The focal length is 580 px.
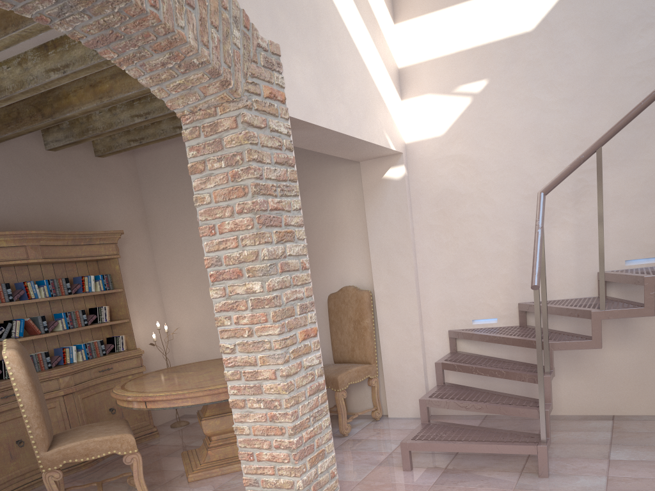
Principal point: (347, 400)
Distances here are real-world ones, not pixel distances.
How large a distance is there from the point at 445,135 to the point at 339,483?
2880 mm

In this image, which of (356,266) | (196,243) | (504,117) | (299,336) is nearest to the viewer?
(299,336)

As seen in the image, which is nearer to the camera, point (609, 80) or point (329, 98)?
point (329, 98)

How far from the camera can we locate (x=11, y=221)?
15.6ft

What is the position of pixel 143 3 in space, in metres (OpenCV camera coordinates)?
(-0.77, -1.50, 2.19)

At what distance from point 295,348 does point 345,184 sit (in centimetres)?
250

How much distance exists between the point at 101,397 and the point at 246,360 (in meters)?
2.69

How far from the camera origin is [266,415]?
3177 mm

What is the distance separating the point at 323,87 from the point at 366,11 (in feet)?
3.52

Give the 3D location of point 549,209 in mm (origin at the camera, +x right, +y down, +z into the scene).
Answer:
(1544, -1456, 4419)

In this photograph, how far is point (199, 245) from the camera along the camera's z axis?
5887mm

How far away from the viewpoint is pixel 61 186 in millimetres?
5174

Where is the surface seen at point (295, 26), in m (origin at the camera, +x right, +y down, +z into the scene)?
(-0.29, -2.07, 3.21)

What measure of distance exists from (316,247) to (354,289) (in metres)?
0.59

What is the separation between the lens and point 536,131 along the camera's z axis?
14.2 ft

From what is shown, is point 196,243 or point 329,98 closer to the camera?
point 329,98

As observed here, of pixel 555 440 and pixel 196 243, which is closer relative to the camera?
pixel 555 440

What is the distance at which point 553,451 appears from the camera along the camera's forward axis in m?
4.00

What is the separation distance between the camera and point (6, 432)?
14.6 feet

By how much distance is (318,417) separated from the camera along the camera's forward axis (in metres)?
3.38

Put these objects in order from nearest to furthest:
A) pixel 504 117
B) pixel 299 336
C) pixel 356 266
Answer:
pixel 299 336
pixel 504 117
pixel 356 266

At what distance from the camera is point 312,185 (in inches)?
205

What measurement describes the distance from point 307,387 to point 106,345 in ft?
9.89
